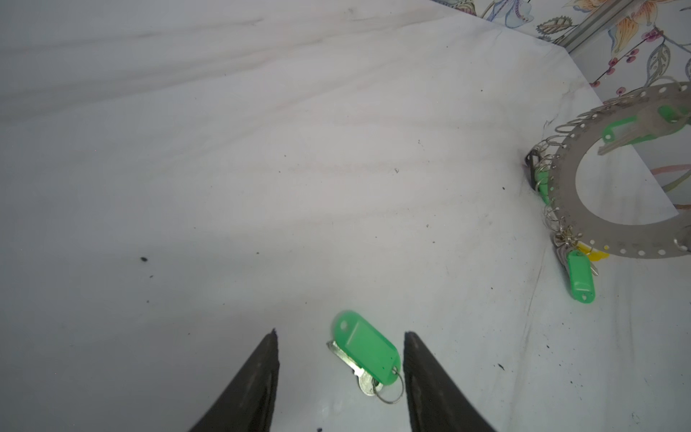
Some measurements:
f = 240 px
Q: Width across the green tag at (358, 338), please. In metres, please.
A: Around 0.022 m.
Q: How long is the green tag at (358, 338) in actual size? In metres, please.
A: Around 0.046 m.
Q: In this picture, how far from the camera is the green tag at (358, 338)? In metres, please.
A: Around 0.150 m.
